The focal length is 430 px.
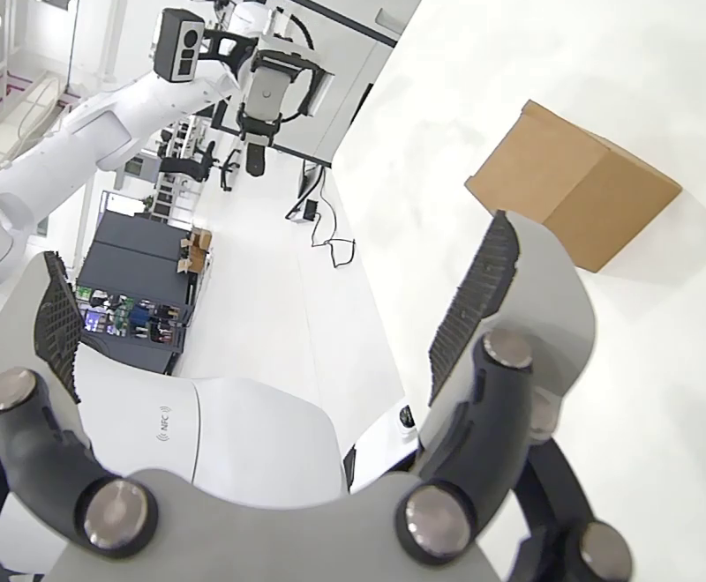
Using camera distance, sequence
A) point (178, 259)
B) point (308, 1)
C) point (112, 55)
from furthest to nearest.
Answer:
point (112, 55), point (178, 259), point (308, 1)

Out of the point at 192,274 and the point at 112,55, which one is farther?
the point at 112,55

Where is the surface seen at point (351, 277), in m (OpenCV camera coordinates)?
(-0.015, -0.065, 2.012)

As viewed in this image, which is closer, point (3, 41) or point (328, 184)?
point (328, 184)

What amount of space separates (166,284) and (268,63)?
4392mm

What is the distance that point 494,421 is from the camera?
2.97 inches

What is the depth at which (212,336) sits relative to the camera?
3902 mm

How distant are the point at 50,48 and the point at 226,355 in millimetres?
5383

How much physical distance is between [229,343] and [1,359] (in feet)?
11.47

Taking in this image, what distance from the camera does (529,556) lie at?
0.08 metres

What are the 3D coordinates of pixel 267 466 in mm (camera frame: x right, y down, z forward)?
(-92, 187, 469)

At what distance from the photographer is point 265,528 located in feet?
0.21

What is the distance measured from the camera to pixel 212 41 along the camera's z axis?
16.00 inches

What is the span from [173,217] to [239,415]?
5020 millimetres

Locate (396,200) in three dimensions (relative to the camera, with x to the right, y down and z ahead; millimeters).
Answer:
(59, -126, 594)

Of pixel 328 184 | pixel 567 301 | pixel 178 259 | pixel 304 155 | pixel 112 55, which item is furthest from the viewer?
pixel 112 55

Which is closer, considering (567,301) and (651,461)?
(567,301)

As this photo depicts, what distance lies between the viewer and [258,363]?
278.3cm

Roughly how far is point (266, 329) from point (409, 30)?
2336 mm

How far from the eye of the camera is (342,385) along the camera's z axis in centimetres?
186.3

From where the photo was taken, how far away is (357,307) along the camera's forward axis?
190.4cm

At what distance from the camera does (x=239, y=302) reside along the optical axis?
3457mm

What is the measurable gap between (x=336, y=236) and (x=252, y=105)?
182.4 centimetres
